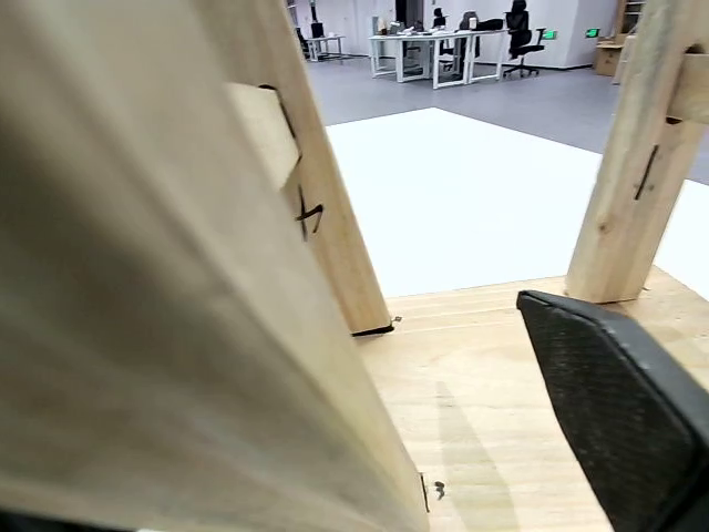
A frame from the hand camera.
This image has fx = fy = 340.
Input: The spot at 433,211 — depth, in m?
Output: about 0.367 metres
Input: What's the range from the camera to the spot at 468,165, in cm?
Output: about 46.7 centimetres
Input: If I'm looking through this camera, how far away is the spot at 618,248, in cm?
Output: about 20.7 centimetres
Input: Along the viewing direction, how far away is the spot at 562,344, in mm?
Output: about 75 millimetres
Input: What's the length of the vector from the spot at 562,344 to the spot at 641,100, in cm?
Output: about 16.5 centimetres
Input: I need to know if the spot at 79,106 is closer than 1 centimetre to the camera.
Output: nope
